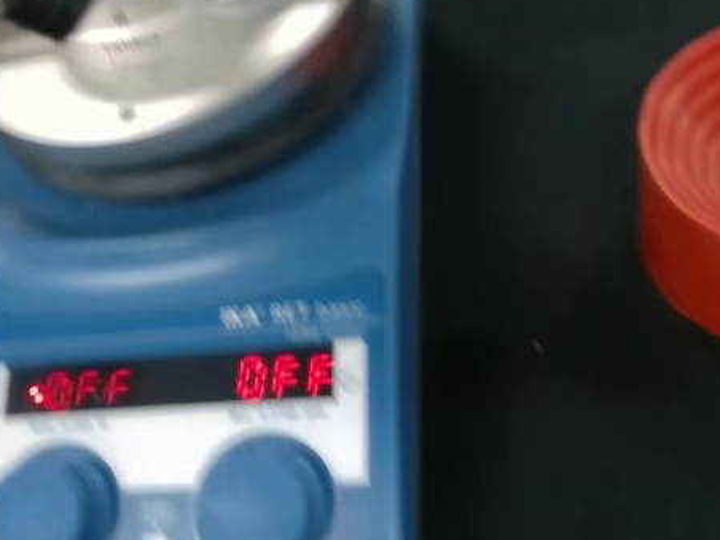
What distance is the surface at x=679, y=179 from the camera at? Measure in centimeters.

28.5

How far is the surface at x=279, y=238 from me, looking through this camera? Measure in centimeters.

29.0

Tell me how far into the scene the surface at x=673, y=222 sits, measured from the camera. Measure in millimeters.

282

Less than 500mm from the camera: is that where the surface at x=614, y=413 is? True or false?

true

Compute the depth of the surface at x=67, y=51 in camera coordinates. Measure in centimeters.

30.3

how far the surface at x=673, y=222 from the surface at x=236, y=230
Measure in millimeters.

127

